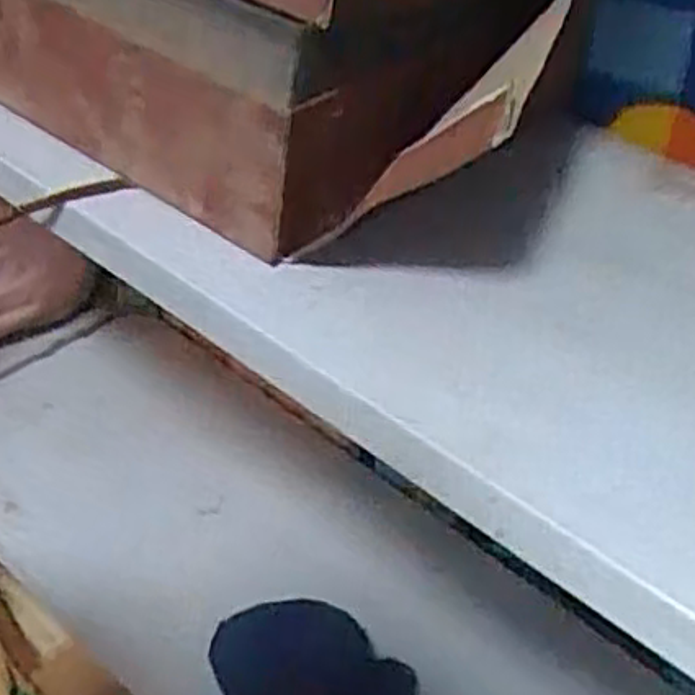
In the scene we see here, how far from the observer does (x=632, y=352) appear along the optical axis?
1.450 ft

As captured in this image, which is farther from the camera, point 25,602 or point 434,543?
point 25,602

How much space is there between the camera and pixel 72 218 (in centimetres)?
47.8

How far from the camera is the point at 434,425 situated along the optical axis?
0.388m

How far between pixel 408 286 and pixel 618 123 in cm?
20.5

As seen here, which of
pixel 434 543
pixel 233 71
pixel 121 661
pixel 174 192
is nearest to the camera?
pixel 233 71

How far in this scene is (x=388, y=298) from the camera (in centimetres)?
43.8

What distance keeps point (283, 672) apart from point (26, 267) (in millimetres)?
430

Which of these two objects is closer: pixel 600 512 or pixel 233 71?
pixel 600 512

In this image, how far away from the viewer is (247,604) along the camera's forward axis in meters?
0.769

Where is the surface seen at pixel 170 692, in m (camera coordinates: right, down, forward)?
(-0.127, 0.249, 0.712)

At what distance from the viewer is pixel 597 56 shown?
23.66 inches

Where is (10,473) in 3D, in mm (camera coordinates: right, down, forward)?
(-292, 110, 844)

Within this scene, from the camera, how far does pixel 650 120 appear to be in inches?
22.35

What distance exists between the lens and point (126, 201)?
0.488 metres

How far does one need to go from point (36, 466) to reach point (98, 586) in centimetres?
14.6

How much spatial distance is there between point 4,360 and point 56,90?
505 mm

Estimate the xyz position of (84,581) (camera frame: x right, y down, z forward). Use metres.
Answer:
(-0.208, 0.185, 0.773)

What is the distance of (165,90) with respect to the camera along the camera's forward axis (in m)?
0.440

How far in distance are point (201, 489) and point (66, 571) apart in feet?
0.449

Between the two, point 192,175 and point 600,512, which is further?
point 192,175

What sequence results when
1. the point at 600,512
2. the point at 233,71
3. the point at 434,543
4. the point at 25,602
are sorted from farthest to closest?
the point at 25,602, the point at 434,543, the point at 233,71, the point at 600,512

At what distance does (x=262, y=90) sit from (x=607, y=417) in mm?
191
